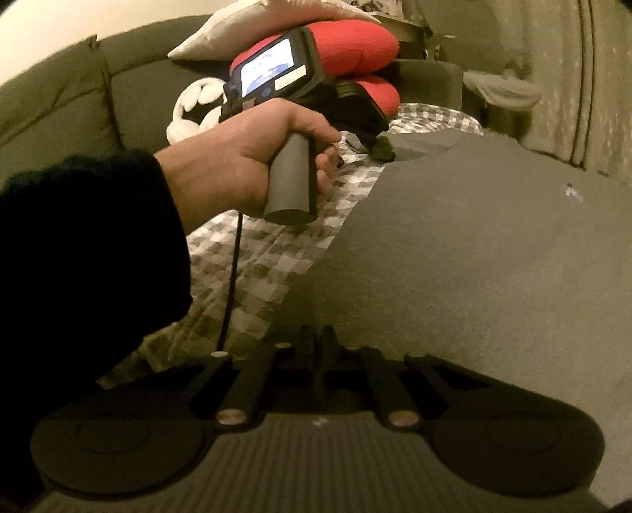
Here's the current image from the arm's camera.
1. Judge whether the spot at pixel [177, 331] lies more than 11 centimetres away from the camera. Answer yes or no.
Yes
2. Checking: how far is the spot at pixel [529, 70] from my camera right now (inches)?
43.7
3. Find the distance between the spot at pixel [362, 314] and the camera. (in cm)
17.3
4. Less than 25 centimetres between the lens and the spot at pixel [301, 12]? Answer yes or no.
No
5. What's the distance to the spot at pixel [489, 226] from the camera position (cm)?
22.8
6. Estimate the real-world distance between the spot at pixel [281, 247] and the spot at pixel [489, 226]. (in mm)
186
